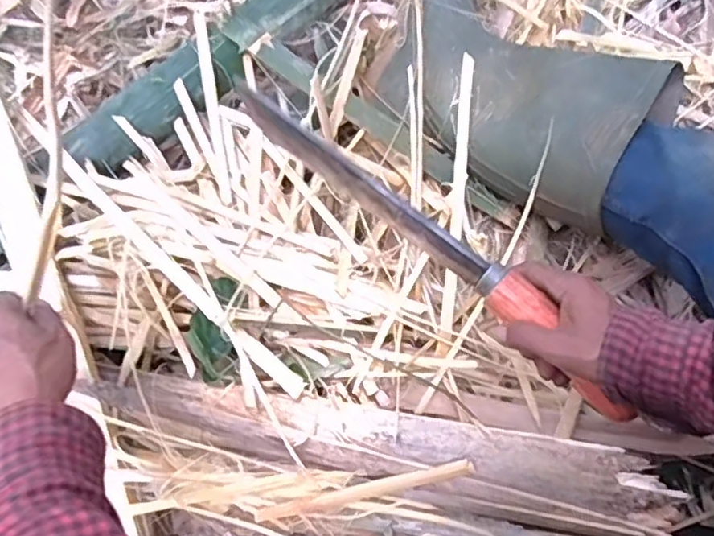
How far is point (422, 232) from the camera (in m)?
0.449
